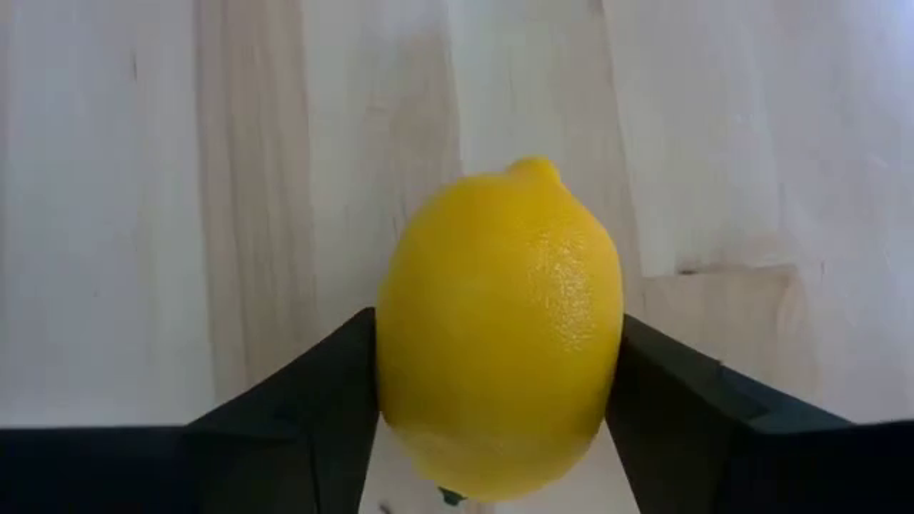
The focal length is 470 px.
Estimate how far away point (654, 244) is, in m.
0.129
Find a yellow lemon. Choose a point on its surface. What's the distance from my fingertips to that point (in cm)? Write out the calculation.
Where the fingertips would meet: at (499, 333), depth ≈ 10.9 cm
Yellow lemon: at (499, 329), depth ≈ 7.9 cm
Forward = object depth − fingertip depth = 7.9 − 10.9 = -3.0 cm
Right of the fingertips ≈ -0.3 cm
Down from the fingertips ≈ -0.6 cm
Total distance = √(forward² + right² + down²) = √((-3.0)² + (-0.3)² + (-0.6)²) = 3.1 cm
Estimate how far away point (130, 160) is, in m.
0.136
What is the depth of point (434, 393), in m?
0.081
